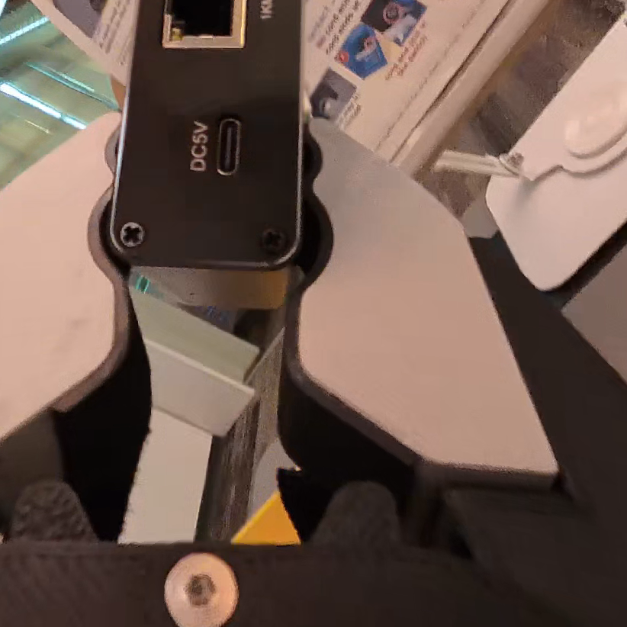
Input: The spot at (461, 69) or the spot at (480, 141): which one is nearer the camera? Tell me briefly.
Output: The spot at (461, 69), by the look of it.
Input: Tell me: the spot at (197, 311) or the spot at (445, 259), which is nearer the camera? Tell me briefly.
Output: That would be the spot at (445, 259).
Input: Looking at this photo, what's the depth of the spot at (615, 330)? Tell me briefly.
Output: It's 389 mm away.
